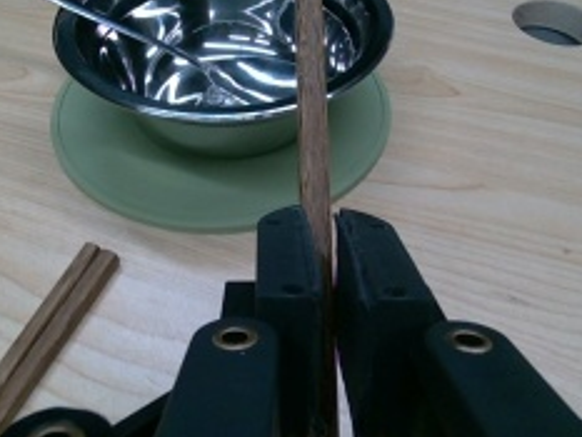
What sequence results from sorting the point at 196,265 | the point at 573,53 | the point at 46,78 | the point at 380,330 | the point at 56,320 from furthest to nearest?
1. the point at 573,53
2. the point at 46,78
3. the point at 196,265
4. the point at 56,320
5. the point at 380,330

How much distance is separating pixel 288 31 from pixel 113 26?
0.082 metres

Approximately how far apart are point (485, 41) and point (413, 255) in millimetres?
163

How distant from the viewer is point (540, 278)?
8.14 inches

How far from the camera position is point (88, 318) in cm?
19.0

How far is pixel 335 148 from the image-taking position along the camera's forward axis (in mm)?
243

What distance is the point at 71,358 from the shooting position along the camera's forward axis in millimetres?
180

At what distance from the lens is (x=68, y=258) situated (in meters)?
0.207

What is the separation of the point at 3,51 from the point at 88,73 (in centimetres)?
13.4

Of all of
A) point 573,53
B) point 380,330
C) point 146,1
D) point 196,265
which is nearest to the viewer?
point 380,330

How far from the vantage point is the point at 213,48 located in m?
0.266

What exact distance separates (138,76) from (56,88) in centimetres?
6.1

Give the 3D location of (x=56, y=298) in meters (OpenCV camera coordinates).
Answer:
(-0.083, 0.028, 0.188)

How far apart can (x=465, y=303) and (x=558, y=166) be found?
92 mm

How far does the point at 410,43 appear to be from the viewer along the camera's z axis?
306 millimetres

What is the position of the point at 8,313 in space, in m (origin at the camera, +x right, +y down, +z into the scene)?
(-0.102, 0.034, 0.191)

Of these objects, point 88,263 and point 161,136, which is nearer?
point 88,263

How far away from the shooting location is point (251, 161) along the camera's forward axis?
23.6 cm

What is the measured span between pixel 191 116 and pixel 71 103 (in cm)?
10.8

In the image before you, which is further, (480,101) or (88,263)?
(480,101)

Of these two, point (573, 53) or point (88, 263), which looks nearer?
point (88, 263)

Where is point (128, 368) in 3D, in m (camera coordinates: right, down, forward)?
(-0.054, 0.050, 0.179)

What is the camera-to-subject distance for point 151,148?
240 mm
